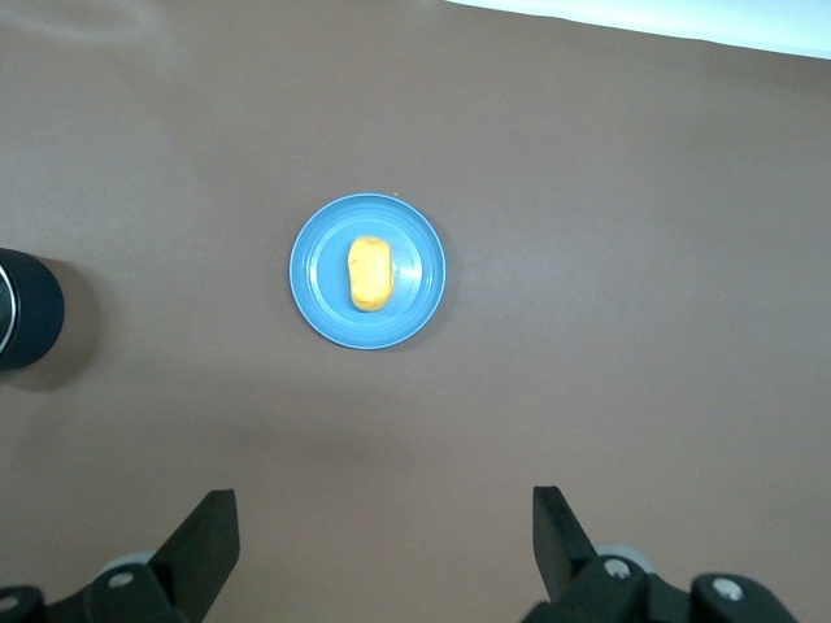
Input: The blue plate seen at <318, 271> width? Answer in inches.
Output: Approx. 7.7 inches
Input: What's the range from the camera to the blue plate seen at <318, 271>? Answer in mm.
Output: Approx. 651 millimeters
